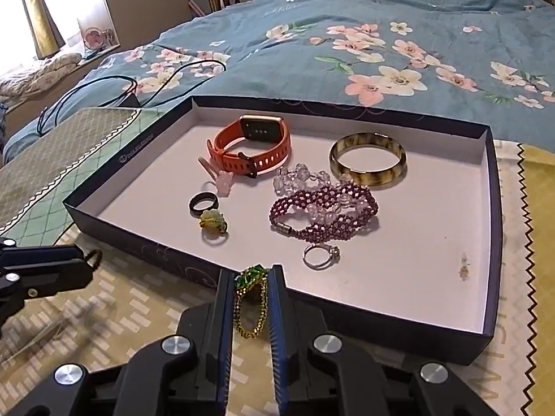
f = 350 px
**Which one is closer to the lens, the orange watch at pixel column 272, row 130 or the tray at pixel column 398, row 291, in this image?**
The tray

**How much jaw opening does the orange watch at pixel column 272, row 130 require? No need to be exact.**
7 centimetres

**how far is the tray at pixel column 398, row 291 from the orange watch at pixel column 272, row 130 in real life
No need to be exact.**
18 centimetres

